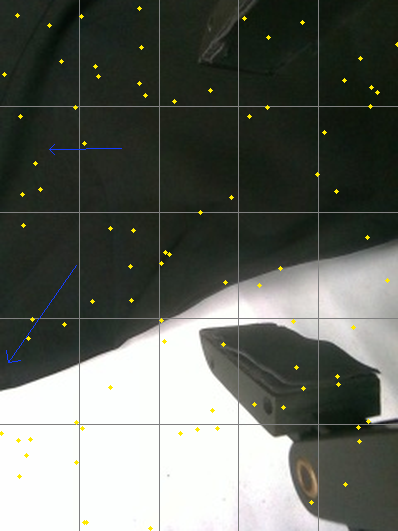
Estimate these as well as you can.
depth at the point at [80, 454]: 151 millimeters.
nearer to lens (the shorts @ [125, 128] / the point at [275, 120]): The point at [275, 120].
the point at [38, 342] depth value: 160 millimeters.
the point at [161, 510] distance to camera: 139 millimeters.
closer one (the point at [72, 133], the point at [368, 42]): The point at [368, 42].
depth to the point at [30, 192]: 167 millimeters.
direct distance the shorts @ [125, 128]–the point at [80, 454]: 136 millimeters.
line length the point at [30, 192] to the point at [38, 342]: 69 millimeters.
